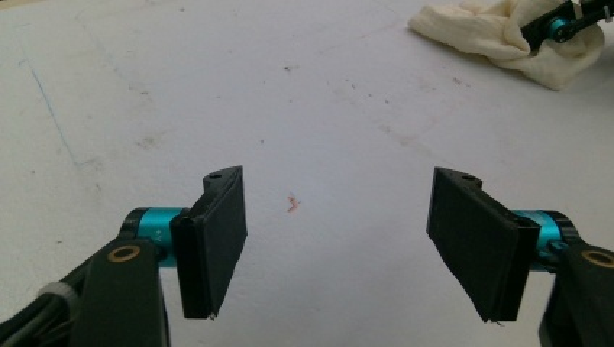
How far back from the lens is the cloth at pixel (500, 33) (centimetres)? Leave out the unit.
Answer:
27.3
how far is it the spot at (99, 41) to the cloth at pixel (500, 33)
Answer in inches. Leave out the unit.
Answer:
14.2
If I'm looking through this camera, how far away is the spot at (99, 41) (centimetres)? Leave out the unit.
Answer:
28.5
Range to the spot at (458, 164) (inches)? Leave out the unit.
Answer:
8.2
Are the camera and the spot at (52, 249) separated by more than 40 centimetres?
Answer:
no
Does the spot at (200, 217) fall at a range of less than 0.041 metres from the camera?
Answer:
no
